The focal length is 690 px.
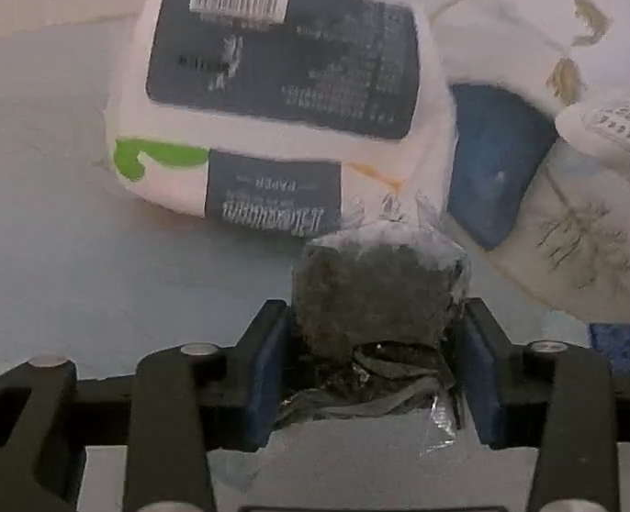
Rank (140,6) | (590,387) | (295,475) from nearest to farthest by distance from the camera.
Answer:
1. (590,387)
2. (295,475)
3. (140,6)

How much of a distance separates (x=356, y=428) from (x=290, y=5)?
138 mm

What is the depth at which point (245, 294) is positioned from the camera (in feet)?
0.738

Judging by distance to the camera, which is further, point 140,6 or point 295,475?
point 140,6

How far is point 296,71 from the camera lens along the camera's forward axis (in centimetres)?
22.2

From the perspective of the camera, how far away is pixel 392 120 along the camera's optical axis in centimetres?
22.8

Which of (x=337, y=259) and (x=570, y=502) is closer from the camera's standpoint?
(x=570, y=502)

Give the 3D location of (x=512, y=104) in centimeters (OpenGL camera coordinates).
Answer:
(8.7, 6.6, -28.9)

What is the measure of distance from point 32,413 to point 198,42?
0.522 feet

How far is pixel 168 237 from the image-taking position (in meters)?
0.235

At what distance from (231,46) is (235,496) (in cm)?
14.0

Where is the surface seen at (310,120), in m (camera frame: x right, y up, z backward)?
(-0.002, 0.045, -0.225)

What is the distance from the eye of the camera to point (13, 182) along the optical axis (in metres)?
0.244

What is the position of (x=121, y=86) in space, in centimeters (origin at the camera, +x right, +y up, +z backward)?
(-6.3, 5.3, -21.2)

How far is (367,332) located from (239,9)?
129mm

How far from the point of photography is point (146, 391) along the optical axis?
93 millimetres

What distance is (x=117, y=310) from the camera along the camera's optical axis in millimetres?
218

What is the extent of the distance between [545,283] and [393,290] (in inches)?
4.57

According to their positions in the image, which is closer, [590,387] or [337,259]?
[590,387]

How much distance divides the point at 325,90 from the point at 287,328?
112 millimetres

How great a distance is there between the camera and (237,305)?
222mm

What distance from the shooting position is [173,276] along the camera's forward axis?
8.91 inches

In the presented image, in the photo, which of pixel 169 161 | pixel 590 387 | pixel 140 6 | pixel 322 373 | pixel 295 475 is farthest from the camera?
pixel 140 6
